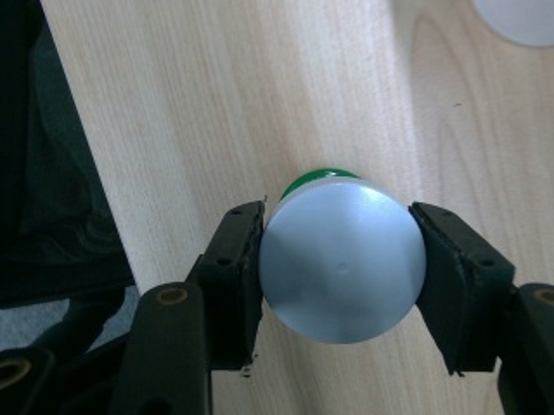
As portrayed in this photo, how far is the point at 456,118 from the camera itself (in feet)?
0.44

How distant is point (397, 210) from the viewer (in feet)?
0.26

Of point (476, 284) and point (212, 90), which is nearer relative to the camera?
point (476, 284)

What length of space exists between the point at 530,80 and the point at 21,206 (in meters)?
0.29

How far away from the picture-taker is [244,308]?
0.07m

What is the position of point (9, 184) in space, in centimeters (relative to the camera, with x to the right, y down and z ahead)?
(-16.2, -1.4, 24.0)

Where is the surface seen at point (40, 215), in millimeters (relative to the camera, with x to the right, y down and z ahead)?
(-159, 5, 266)

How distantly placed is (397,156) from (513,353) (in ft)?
0.29

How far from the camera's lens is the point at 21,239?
0.964ft

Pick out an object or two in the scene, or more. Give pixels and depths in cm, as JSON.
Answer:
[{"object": "grey lid", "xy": [340, 267], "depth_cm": 7.8}]

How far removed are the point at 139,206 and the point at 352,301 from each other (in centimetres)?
10.4

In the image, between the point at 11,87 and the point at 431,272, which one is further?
the point at 11,87

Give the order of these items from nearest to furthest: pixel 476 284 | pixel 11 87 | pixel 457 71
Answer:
pixel 476 284
pixel 457 71
pixel 11 87

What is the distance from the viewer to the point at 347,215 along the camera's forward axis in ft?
0.26

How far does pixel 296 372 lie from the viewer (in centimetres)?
15.8

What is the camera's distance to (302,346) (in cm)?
15.6

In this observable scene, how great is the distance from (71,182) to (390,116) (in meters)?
0.21

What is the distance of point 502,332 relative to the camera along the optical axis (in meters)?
0.07
